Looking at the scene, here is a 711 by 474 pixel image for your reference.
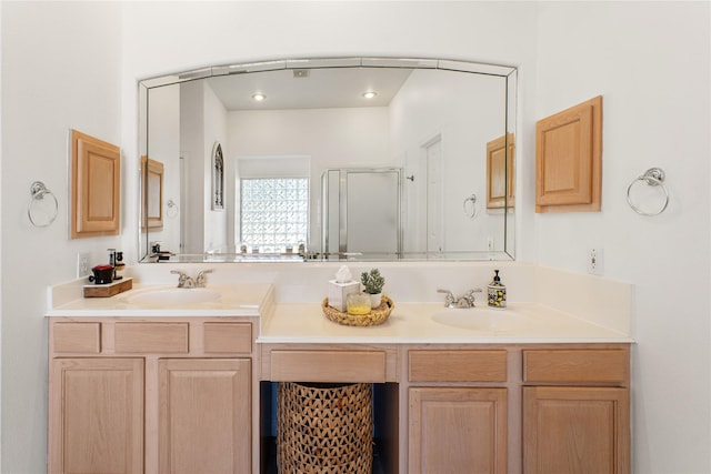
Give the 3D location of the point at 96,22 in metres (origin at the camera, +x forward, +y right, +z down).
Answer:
(1.70, -1.21, -1.00)

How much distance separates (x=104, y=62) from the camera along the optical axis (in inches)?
70.3

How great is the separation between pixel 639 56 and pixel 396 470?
178cm

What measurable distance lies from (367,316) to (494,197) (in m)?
0.98

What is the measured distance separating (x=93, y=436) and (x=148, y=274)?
0.78m

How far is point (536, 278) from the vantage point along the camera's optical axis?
188 centimetres

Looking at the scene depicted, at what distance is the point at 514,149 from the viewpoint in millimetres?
1889

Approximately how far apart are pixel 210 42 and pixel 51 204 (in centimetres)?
109

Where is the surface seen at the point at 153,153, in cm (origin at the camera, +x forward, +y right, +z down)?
(201, -111, -46)

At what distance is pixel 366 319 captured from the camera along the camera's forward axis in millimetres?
1493

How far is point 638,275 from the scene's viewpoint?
4.26ft

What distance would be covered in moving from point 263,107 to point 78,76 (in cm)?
81

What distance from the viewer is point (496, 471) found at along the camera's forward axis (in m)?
1.34

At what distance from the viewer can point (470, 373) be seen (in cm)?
135

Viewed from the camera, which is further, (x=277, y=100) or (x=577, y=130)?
(x=277, y=100)

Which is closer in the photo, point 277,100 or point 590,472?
point 590,472

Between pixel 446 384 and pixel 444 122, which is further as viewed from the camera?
pixel 444 122

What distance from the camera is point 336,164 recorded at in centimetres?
194

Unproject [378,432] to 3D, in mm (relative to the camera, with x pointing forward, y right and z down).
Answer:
(1949, 122, 1048)

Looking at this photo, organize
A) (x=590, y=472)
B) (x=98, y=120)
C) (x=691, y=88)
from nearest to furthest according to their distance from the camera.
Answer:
(x=691, y=88) → (x=590, y=472) → (x=98, y=120)

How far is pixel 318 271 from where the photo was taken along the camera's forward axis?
190cm

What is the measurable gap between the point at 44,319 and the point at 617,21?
247 centimetres

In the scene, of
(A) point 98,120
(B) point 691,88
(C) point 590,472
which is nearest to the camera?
(B) point 691,88
